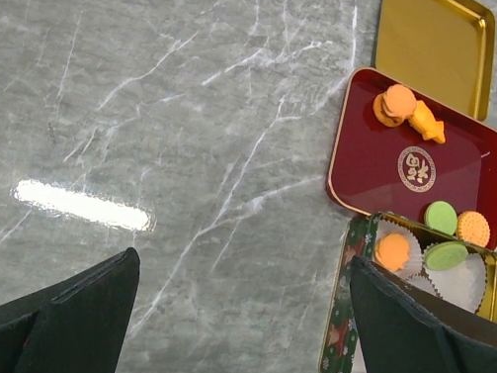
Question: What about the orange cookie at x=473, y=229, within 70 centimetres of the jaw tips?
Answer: Yes.

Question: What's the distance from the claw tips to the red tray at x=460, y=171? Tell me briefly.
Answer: About 42.7 centimetres from the red tray at x=460, y=171.

